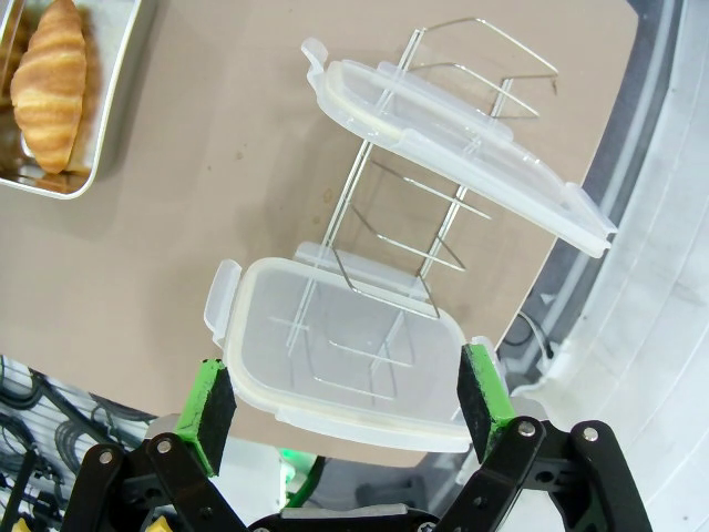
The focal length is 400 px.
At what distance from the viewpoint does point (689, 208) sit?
1.014 meters

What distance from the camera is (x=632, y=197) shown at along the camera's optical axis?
129.2 centimetres

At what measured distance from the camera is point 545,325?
60.70 inches

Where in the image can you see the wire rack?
(443, 212)

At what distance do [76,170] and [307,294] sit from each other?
22.8 centimetres

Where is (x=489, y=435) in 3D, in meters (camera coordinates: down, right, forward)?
(0.043, 0.036, 0.099)

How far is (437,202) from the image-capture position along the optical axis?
337 mm

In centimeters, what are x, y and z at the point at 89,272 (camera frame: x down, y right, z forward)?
(-0.3, -24.6, 31.9)

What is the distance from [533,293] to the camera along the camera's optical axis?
1.485 m

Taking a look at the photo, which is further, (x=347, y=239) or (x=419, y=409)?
(x=347, y=239)

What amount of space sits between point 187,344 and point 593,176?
149.5 centimetres

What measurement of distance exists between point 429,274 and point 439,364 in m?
0.094

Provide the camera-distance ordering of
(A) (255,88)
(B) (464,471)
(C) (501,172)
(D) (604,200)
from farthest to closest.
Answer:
1. (B) (464,471)
2. (D) (604,200)
3. (A) (255,88)
4. (C) (501,172)

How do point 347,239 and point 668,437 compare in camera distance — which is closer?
point 347,239

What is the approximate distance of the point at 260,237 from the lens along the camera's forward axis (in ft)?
1.084

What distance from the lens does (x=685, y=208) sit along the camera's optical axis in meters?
1.033

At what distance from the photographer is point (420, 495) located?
1.768 metres

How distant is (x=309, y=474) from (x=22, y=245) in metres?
0.555
